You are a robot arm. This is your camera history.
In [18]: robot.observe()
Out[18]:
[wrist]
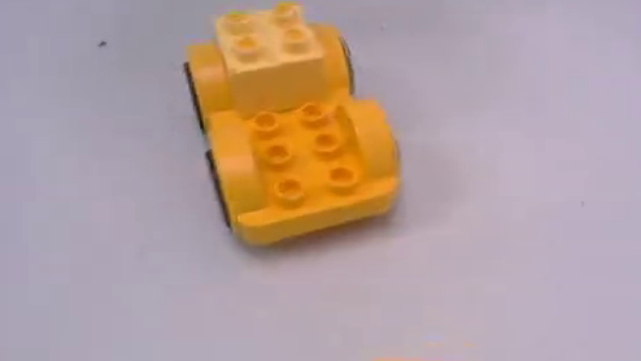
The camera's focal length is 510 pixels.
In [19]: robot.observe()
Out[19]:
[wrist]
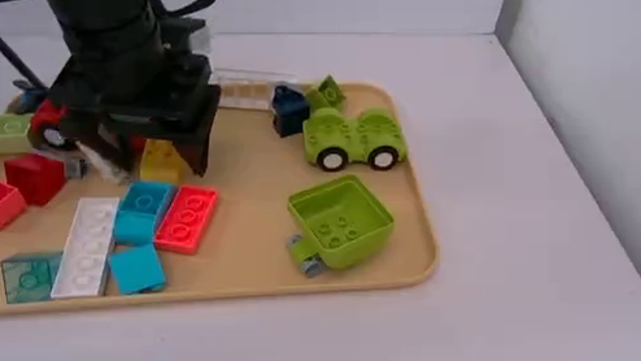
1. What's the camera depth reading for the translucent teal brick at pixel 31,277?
36.7 centimetres.
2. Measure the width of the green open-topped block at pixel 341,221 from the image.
7.5 centimetres.
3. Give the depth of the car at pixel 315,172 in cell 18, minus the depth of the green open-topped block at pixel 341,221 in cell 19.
-24.9 centimetres.
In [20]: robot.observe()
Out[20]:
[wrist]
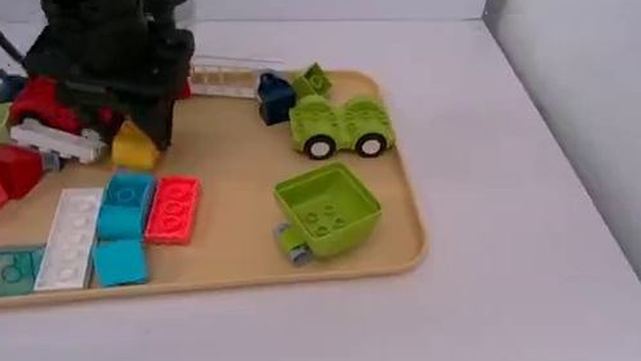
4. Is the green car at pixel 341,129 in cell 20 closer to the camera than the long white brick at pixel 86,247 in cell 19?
No.
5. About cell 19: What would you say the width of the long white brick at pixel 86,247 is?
3.5 centimetres.
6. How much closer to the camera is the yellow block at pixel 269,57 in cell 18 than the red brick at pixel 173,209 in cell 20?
24.0 centimetres.
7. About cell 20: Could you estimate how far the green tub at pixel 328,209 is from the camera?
41.0 centimetres.
